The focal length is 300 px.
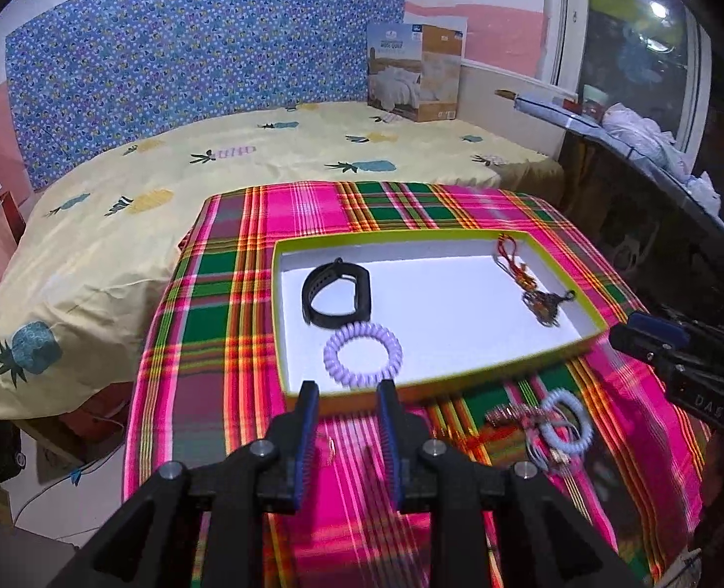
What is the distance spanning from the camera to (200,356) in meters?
0.194

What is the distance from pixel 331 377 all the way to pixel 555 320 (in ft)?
0.733

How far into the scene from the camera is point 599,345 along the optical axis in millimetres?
240

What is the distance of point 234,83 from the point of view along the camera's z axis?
1003mm

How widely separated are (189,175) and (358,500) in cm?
77.5

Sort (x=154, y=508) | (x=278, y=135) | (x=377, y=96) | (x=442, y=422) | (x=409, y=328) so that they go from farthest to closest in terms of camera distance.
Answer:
(x=377, y=96) → (x=278, y=135) → (x=409, y=328) → (x=442, y=422) → (x=154, y=508)

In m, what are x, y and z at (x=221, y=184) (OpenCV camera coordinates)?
(-0.304, -0.245, 0.585)

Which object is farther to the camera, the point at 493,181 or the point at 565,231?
the point at 493,181

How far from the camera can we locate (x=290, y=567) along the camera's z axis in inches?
4.14

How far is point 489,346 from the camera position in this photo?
0.225m

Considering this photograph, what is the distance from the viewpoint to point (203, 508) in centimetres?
5.8

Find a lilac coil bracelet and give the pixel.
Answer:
[362,354]

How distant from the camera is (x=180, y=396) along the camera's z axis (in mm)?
169

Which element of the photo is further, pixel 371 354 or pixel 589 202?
pixel 589 202

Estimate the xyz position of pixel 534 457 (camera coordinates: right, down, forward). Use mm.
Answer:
(116, 105, 156)

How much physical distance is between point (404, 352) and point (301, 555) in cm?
15.1

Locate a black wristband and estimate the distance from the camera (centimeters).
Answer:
[335, 293], 25.4 centimeters

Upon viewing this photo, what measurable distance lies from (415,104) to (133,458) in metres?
1.535

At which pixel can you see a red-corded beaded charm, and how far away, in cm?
(540, 297), 25.1 cm

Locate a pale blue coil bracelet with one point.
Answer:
[565,426]

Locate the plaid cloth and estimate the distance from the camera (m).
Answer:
(231, 288), 0.248 m

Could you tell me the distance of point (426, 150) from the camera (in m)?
0.867

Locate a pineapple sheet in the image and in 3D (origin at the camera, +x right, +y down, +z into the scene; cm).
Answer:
(152, 179), at (-54.4, -31.4, 62.1)
